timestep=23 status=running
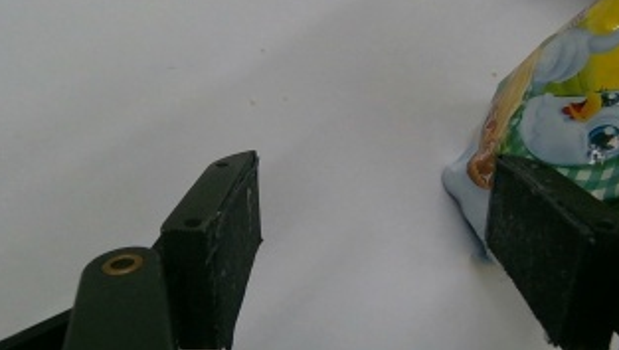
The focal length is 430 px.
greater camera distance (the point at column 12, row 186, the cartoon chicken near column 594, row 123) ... point at column 12, row 186
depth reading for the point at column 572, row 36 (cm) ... 16
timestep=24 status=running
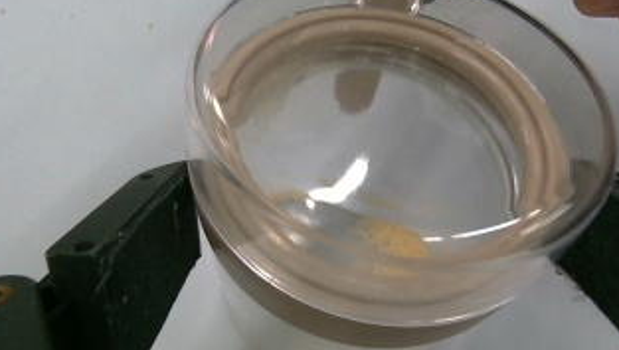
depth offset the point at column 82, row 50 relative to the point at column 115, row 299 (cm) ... 15
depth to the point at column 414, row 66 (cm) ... 9
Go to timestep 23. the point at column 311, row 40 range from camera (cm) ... 25
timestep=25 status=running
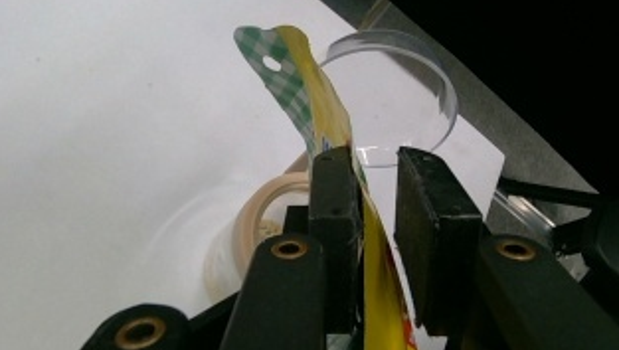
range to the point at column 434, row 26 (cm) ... 126
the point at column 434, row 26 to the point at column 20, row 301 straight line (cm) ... 125
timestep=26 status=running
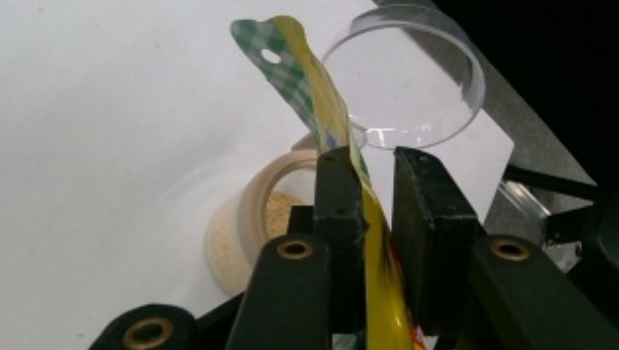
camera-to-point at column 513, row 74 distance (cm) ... 129
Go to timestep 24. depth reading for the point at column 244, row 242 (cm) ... 7
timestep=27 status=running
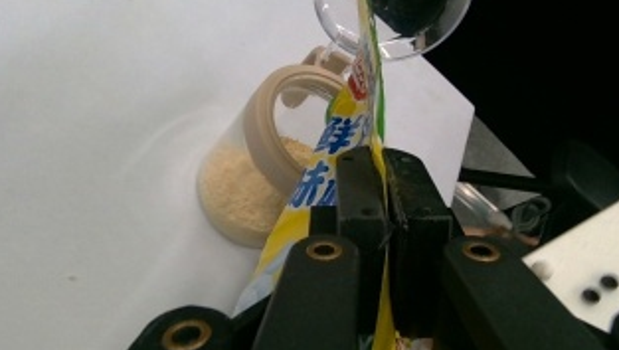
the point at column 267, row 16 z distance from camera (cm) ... 37
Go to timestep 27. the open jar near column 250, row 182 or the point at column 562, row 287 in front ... point at column 562, row 287
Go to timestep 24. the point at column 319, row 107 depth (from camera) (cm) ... 9
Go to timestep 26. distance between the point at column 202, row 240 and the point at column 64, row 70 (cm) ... 14
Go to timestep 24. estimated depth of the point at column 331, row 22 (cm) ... 9
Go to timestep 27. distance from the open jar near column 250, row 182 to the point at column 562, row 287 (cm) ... 16
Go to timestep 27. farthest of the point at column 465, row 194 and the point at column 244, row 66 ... point at column 465, row 194
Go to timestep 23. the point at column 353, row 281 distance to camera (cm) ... 19
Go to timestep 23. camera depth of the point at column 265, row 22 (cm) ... 25
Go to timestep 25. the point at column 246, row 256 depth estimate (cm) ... 22
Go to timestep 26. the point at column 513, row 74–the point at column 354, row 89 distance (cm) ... 126
